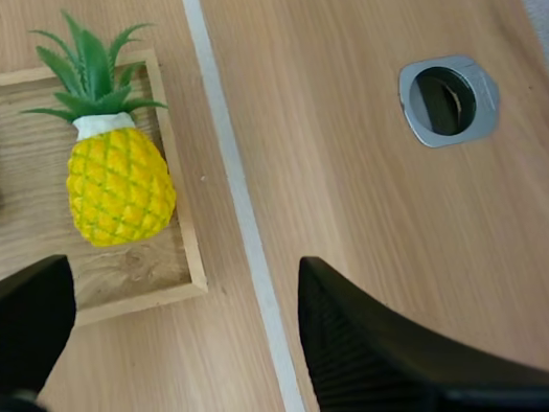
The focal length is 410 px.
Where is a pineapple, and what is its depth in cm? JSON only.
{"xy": [118, 182], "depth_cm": 20.5}
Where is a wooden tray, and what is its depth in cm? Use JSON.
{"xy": [23, 147], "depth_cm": 25.8}
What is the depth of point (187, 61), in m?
0.29
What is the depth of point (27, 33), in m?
0.28
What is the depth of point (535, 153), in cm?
30.8
